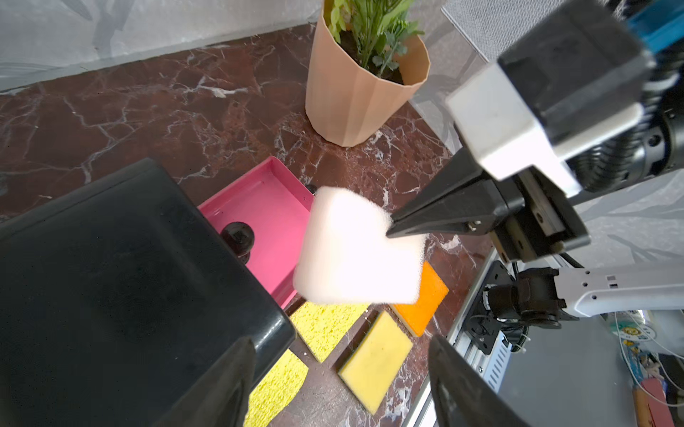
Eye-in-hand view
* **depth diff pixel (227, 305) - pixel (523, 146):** 10 cm.
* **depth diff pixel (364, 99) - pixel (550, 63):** 31 cm.
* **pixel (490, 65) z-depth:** 9 cm.
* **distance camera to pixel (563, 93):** 7 cm.
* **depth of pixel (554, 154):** 9 cm.
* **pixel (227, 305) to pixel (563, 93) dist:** 21 cm.
